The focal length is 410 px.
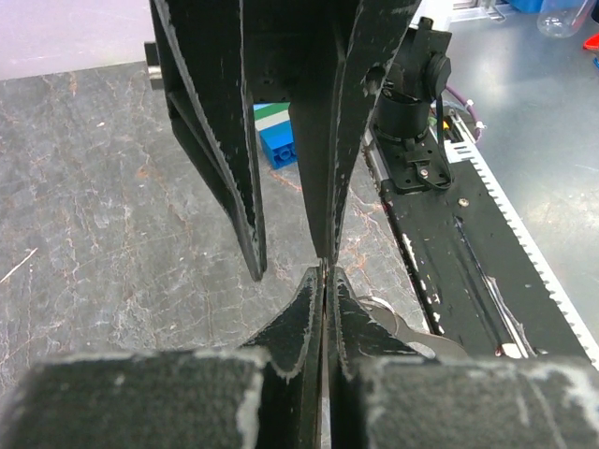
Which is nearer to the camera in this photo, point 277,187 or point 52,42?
point 277,187

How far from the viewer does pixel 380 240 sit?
16.20 inches

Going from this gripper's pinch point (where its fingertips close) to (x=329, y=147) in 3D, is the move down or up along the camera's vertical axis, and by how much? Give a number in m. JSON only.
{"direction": "up", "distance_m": 0.046}

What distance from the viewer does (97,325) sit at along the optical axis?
382 millimetres

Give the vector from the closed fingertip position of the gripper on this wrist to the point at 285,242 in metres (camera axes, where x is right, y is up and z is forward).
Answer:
(-0.023, 0.000, 0.272)

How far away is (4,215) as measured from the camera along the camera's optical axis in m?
0.475

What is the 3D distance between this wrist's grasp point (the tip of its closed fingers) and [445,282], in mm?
264

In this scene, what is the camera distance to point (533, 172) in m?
0.447

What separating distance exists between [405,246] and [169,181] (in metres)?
0.281

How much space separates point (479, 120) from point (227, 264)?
1.192ft

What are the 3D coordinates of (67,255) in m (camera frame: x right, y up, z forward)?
(-0.237, -0.032, 0.433)

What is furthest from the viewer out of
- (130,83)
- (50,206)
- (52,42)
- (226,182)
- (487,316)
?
(52,42)

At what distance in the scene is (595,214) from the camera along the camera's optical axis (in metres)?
0.405

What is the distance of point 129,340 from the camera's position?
14.58 inches

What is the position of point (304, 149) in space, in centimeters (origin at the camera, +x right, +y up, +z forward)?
(0.2, 3.1, 16.9)

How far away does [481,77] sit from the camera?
1.852 feet

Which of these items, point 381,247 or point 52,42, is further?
point 52,42

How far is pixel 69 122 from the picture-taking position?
22.51 inches

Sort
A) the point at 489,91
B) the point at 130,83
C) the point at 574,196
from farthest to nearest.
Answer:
the point at 130,83
the point at 489,91
the point at 574,196

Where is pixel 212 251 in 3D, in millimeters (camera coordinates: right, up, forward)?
(-87, -27, 421)

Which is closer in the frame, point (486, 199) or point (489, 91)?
point (486, 199)

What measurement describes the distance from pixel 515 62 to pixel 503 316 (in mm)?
426

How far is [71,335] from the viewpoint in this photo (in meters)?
0.378

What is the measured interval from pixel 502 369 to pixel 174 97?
14.7 centimetres

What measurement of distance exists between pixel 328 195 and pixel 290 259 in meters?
0.261

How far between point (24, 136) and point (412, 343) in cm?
55.2

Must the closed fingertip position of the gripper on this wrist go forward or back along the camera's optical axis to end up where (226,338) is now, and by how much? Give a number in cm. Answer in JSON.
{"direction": "forward", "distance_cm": 21.4}
